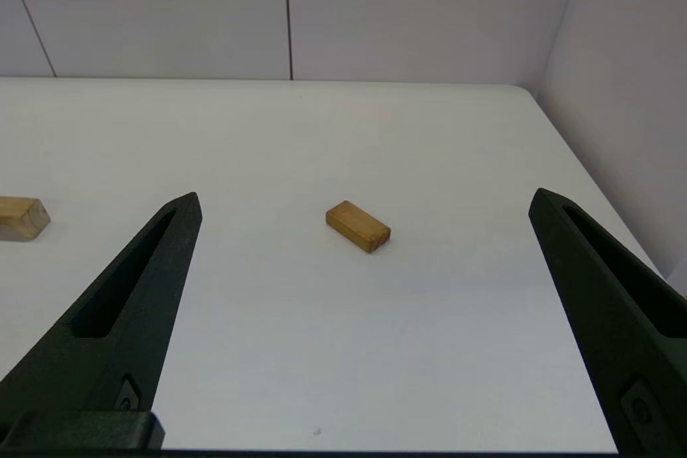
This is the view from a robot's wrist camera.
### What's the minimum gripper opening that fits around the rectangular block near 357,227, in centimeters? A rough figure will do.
roughly 3 centimeters

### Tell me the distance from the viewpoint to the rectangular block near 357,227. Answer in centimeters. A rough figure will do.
Around 40 centimeters.

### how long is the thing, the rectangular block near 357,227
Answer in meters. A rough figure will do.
About 0.06 meters.

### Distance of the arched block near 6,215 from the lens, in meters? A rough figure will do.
0.40 meters, roughly.

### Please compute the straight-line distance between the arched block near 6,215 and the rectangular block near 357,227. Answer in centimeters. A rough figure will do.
Approximately 34 centimeters.

